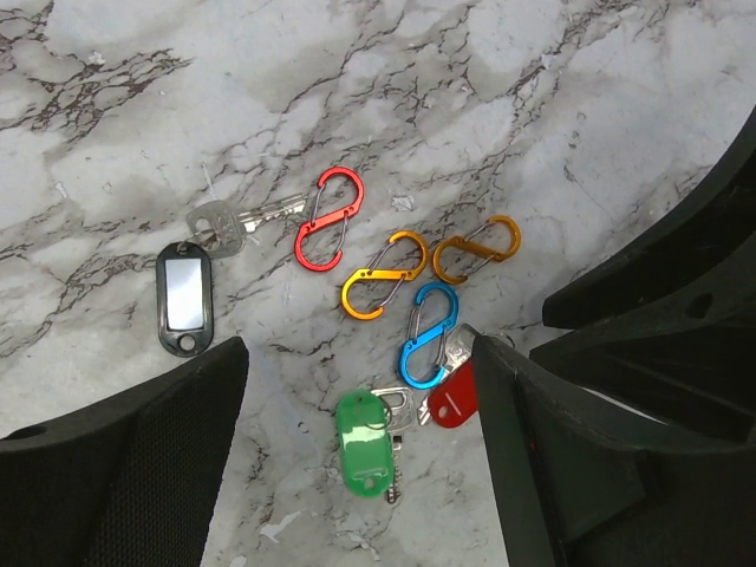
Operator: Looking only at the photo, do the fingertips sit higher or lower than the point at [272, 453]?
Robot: higher
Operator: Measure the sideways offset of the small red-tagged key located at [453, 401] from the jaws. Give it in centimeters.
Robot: right by 4.1 cm
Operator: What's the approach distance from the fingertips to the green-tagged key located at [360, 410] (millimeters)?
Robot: about 10 mm
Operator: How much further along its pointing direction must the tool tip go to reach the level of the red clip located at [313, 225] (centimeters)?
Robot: about 7.5 cm
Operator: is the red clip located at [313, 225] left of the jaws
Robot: yep
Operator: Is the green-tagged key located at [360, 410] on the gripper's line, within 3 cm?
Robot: nope
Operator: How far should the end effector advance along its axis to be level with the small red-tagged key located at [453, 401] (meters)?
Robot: about 0.020 m
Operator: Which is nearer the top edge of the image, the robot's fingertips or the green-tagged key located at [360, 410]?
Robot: the robot's fingertips
